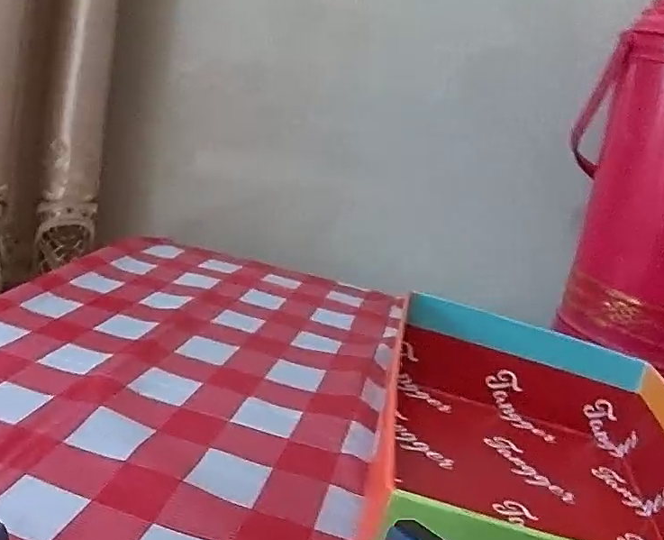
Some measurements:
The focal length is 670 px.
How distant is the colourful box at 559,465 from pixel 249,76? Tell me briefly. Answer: About 47.5 centimetres apart.
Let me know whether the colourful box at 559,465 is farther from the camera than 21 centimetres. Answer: Yes.
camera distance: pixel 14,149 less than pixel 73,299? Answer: No.
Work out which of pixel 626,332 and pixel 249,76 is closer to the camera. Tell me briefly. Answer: Closer: pixel 626,332
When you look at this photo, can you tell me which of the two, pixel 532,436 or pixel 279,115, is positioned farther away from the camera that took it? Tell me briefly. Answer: Pixel 279,115, by depth.
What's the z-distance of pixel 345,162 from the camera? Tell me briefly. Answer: 65.9 centimetres.
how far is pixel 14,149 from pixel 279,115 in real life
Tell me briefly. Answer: roughly 26.0 centimetres
